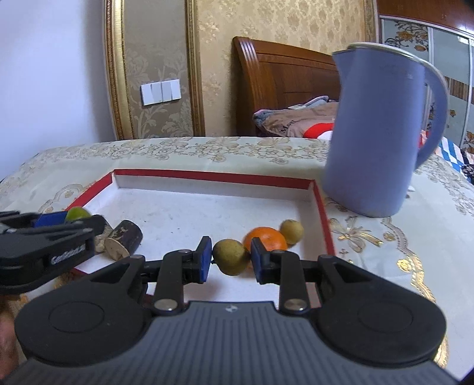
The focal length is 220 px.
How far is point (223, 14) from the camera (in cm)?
89.7
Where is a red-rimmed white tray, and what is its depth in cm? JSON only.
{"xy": [213, 177], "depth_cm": 31.6}
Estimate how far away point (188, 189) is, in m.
0.327
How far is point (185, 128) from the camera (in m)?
1.007
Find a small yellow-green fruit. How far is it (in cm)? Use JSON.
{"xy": [291, 231], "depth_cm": 22.6}
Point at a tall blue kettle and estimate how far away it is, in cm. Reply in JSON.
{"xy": [376, 133], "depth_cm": 23.3}
